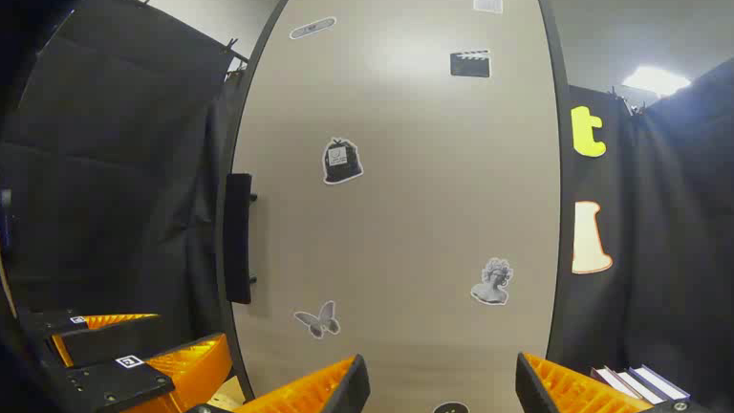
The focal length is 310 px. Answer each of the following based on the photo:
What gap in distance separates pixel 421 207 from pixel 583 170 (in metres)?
1.219

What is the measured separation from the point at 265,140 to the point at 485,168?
0.802ft

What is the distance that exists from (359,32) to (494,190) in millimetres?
270

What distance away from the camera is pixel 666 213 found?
1.932 ft

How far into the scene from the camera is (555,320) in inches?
9.65

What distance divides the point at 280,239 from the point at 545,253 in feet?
0.882

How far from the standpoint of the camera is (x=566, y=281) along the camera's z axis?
24.6 centimetres

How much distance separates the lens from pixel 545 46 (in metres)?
0.267

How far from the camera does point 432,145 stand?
11.32 inches

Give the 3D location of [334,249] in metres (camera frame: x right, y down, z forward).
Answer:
(-0.034, 0.048, 0.299)

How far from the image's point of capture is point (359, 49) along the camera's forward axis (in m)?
0.317

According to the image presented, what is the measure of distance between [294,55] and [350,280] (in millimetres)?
312

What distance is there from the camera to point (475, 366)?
25.8 centimetres

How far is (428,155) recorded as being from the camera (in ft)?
0.943

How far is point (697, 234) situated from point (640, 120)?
581 mm

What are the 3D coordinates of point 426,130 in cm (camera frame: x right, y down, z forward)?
(5.6, -8.6, 29.0)

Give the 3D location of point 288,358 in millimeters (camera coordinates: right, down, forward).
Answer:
(-101, 190, 302)

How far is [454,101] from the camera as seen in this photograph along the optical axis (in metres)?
0.286
